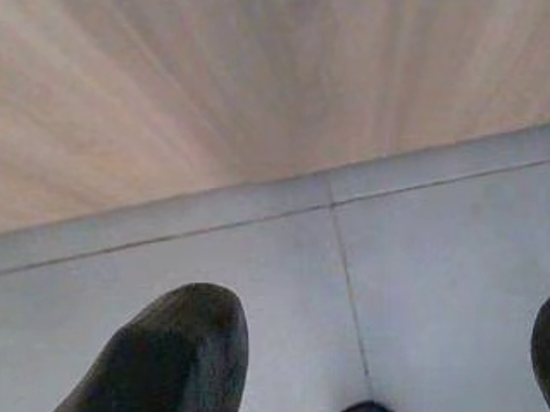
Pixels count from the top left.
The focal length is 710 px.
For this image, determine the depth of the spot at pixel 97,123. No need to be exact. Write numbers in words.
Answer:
Sixteen inches
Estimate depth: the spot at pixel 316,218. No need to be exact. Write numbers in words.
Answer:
Twenty-six inches
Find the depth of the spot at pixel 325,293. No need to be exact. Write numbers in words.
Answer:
Twenty-six inches
